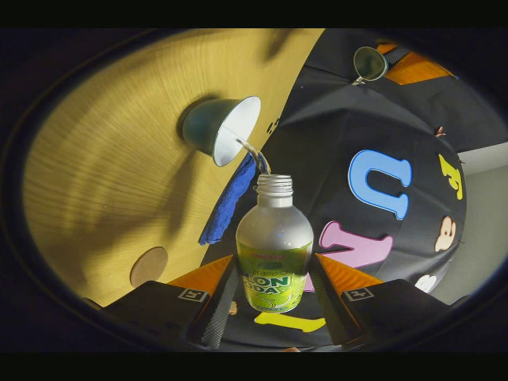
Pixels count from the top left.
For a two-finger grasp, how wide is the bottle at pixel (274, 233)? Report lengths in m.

0.055 meters

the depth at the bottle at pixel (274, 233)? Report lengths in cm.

11.4 centimeters

